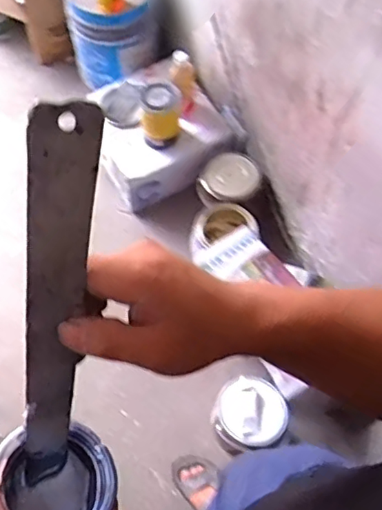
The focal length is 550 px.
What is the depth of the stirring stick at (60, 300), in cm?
31.1
